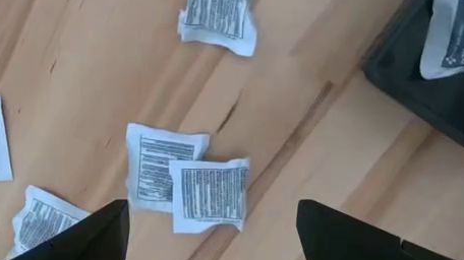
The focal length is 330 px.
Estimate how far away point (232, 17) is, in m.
0.183
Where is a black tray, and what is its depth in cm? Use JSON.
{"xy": [461, 102], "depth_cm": 18.3}
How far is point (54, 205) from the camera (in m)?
0.221
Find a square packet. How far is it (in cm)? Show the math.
Pixel: (158, 146)
Endpoints: (156, 210), (168, 131)
Size in pixels = sqrt((168 - 156)^2 + (210 - 131)^2) = 80 px
True size: about 5.3 cm
Depth = focal length * true size / size in pixels = 330 * 5.3 / 80 = 21.9 cm
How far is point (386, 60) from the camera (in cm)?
18.0
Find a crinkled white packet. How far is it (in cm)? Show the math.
Pixel: (210, 183)
Endpoints: (173, 197), (245, 195)
Size in pixels = sqrt((245 - 173)^2 + (197 - 195)^2) = 72 px
True size: about 4.6 cm
Depth = focal length * true size / size in pixels = 330 * 4.6 / 72 = 21.1 cm
